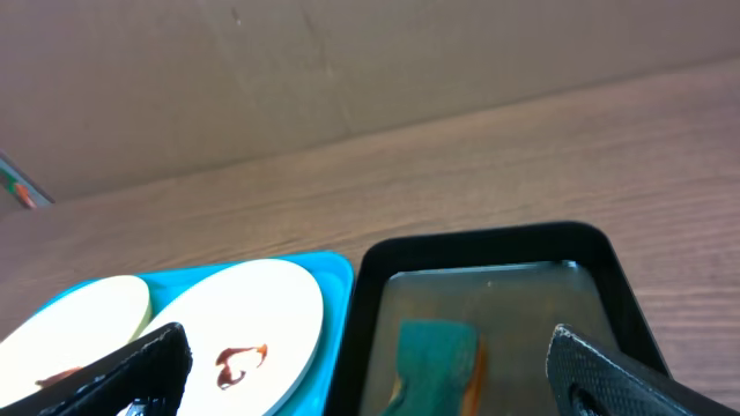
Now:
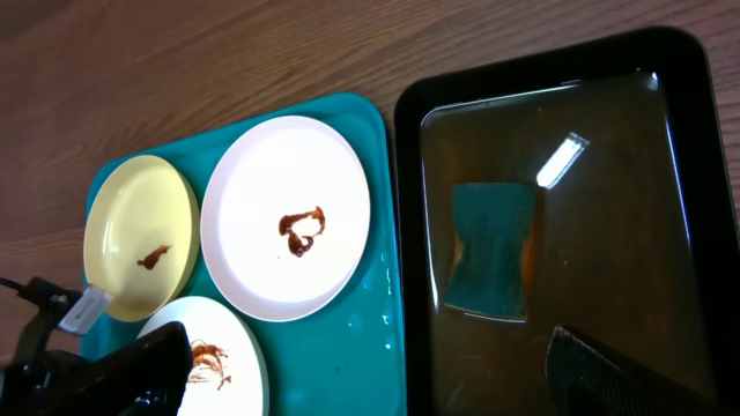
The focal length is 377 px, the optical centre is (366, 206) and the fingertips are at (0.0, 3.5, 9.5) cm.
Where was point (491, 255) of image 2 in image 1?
[428, 390]
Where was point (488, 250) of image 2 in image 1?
[426, 385]
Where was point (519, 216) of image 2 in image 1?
[460, 353]
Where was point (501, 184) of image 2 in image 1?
[445, 321]
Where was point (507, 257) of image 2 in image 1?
[444, 396]
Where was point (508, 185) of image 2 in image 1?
[452, 322]
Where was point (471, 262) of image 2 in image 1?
[406, 400]
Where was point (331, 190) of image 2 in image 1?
[285, 326]
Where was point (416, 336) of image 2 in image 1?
out of view
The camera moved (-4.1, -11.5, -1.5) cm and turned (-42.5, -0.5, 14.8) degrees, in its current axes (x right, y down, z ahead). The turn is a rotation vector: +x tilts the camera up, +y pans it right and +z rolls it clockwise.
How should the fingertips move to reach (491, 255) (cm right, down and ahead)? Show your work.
In image 1: (428, 390)
Lens distortion: small
With the camera's turn undone = (428, 390) rotated by (42.5, 0.5, -14.8) degrees = (435, 76)
Parallax in y = 76 − 255 = -179 px
Pixels from centre = 76 − 206 = -130 px
Depth = (focal length × move down − pixels from centre × move ahead) / parallax = (377 × (-11.5) − (-130) × (-1.5)) / (-179) = (-4335.5 − 195) / (-179) = -4530.5 / (-179) = 25.3 cm
Right of the camera = (x − centre x) × depth / focal length = (491 − 366) × 25.3 / 377 = 8.4 cm
Down from the camera = (y − centre y) × depth / focal length = (255 − 206) × 25.3 / 377 = 3.3 cm
Offset = (right, down, depth) − fingertips = (8.4, 3.3, 25.3) − (0.0, 3.5, 9.5) = (8.4, -0.2, 15.8) cm
Between the fingers? no
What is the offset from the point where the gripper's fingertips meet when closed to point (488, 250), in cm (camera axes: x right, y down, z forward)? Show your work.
In image 1: (426, 385)
Lens distortion: small
With the camera's turn undone = (426, 385) rotated by (42.5, 0.5, -14.8) degrees = (432, 72)
Parallax in y = 72 − 250 = -178 px
Pixels from centre = 72 − 206 = -134 px
Depth = (focal length × move down − pixels from centre × move ahead) / parallax = (377 × (-11.5) − (-134) × (-1.5)) / (-178) = (-4335.5 − 201) / (-178) = -4536.5 / (-178) = 25.5 cm
Right of the camera = (x − centre x) × depth / focal length = (488 − 366) × 25.5 / 377 = 8.3 cm
Down from the camera = (y − centre y) × depth / focal length = (250 − 206) × 25.5 / 377 = 3.0 cm
Offset = (right, down, depth) − fingertips = (8.3, 3.0, 25.5) − (0.0, 3.5, 9.5) = (8.3, -0.5, 16.0) cm
Between the fingers? no
